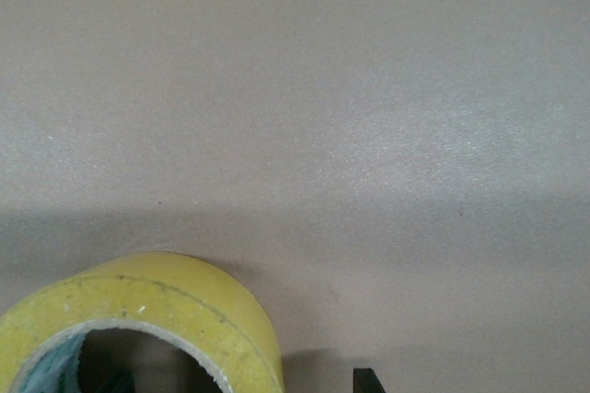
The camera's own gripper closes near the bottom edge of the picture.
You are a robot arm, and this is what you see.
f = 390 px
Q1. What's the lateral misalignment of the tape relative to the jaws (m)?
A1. 0.068 meters to the left

